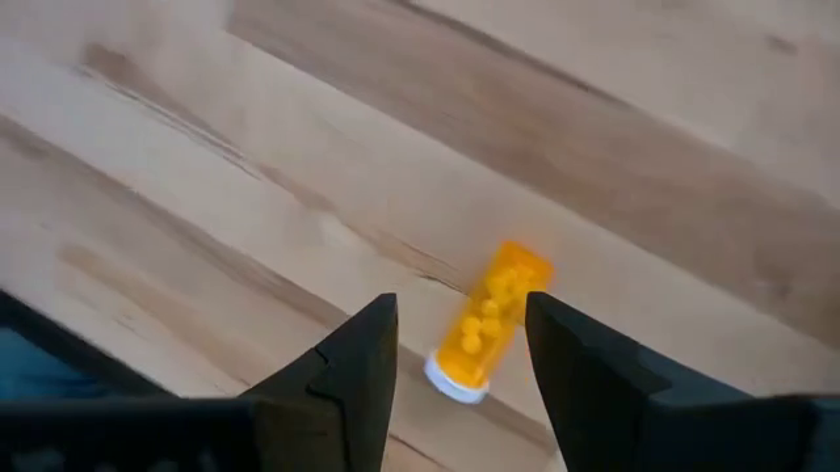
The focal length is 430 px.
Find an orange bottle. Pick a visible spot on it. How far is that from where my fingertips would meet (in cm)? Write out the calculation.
Where the fingertips would meet: pixel (470, 309), depth ≈ 10.9 cm
Orange bottle: pixel (488, 321), depth ≈ 17.6 cm
Ahead = object depth − fingertip depth = 17.6 − 10.9 = 6.7 cm
Right of the fingertips ≈ 1.4 cm
Down from the fingertips ≈ 1.7 cm
Distance = √(ahead² + right² + down²) = √(6.7² + 1.4² + 1.7²) = 7.1 cm
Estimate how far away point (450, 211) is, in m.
0.184
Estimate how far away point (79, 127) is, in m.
0.214
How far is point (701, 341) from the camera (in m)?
0.173
